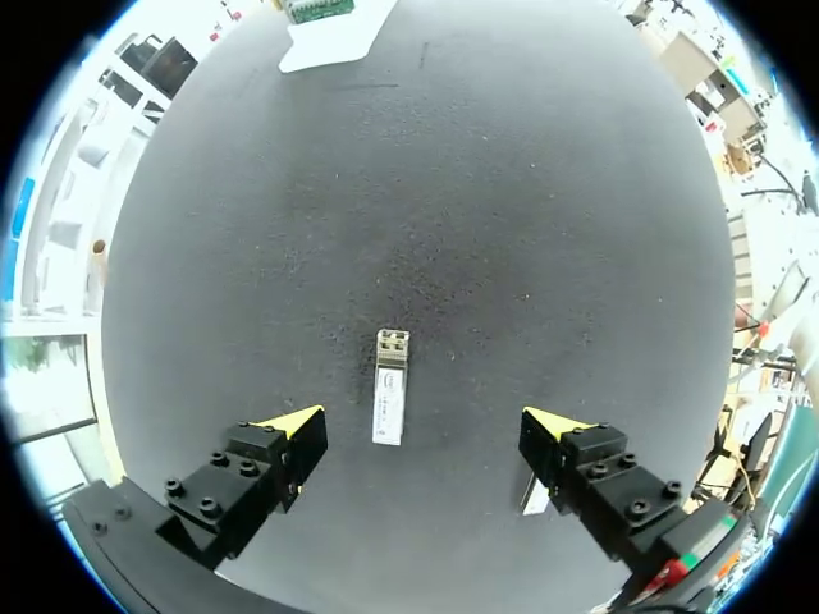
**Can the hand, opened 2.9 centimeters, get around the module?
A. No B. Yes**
B.

